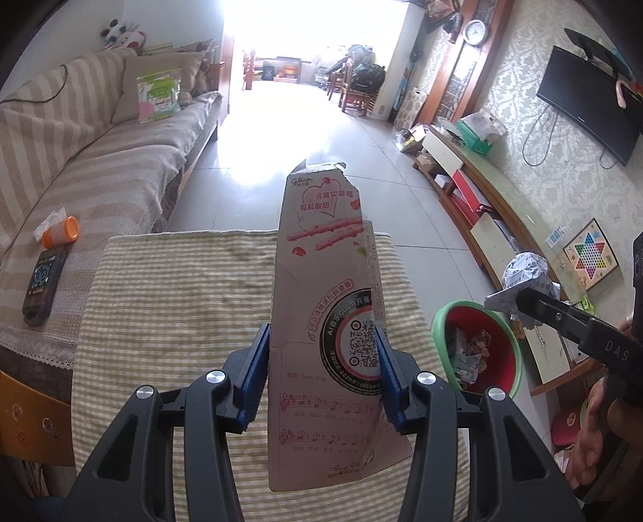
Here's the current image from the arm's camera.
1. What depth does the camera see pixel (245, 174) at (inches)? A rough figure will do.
50 in
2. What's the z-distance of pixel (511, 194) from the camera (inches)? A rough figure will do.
43 in
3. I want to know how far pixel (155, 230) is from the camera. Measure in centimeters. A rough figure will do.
58 cm
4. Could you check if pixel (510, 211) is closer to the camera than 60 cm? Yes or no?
No
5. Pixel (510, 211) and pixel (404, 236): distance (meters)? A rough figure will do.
0.60 m
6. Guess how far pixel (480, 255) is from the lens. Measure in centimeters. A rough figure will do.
119 cm
